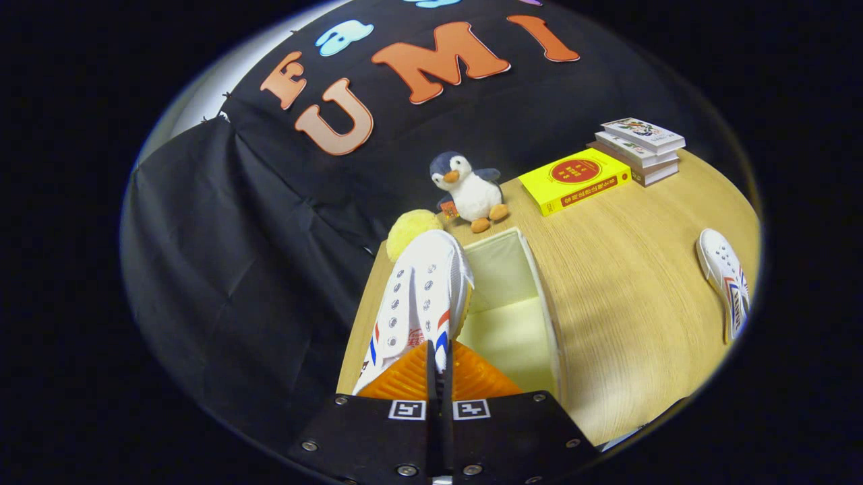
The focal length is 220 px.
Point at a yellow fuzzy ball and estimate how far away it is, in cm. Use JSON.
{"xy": [411, 229], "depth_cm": 52.5}
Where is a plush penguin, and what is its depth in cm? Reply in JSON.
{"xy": [470, 188], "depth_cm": 50.0}
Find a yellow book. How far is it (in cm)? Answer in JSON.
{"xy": [574, 179], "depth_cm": 41.7}
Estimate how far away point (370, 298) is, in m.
0.57
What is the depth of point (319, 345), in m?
0.77
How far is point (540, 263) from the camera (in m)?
0.37
